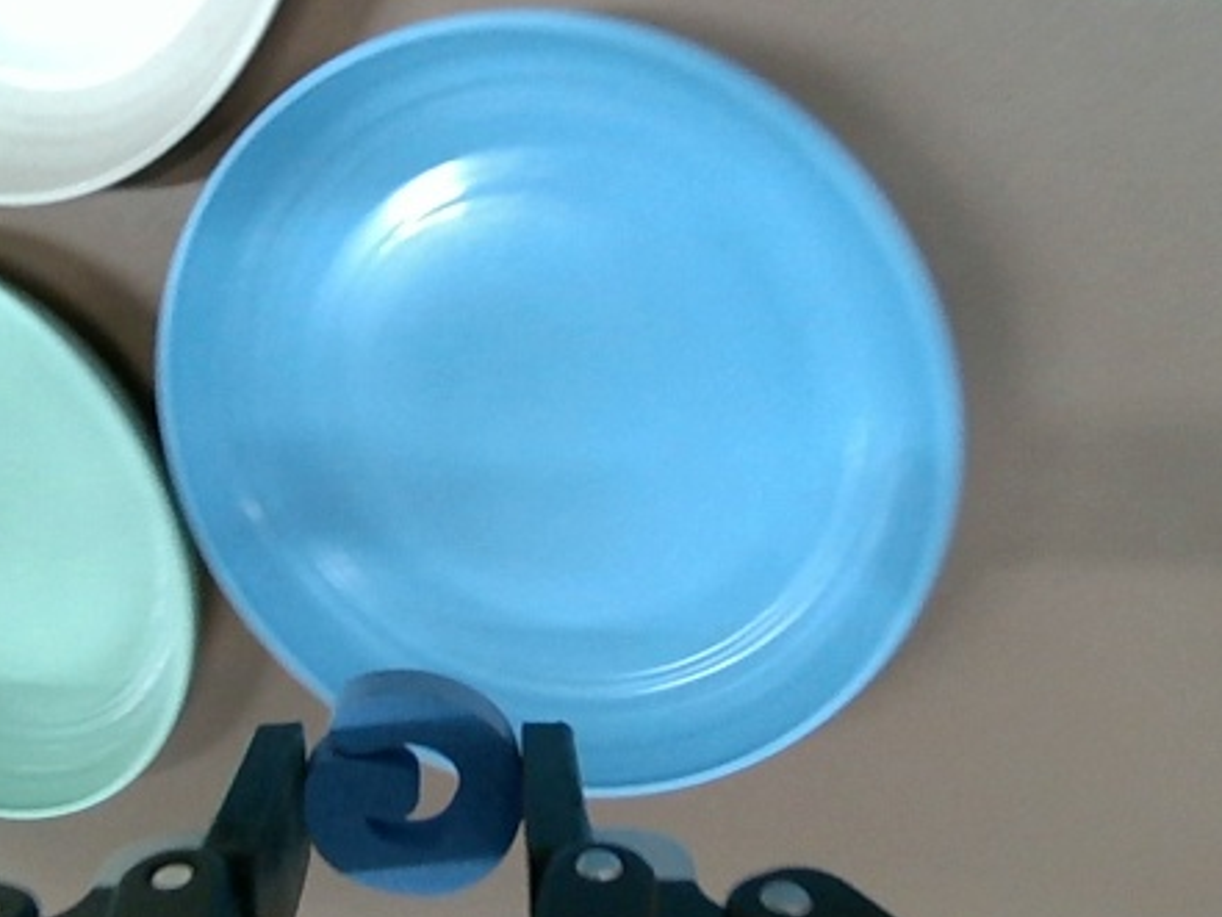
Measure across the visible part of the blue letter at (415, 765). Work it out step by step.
Physical span ≈ 3.0 cm
Opposite edges: (415, 671), (415, 893)
Apparent span = 893 - 671 = 222 px
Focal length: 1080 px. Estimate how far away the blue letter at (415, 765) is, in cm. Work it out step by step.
Depth = focal length × physical span / apparent span = 1080 × 3.0 / 222 = 14.6 cm
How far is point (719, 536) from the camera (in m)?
0.271
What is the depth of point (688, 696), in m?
0.278
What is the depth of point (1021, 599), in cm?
25.6
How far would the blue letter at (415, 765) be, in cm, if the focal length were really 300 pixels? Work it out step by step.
Depth = focal length × physical span / apparent span = 300 × 3.0 / 222 = 4.1 cm
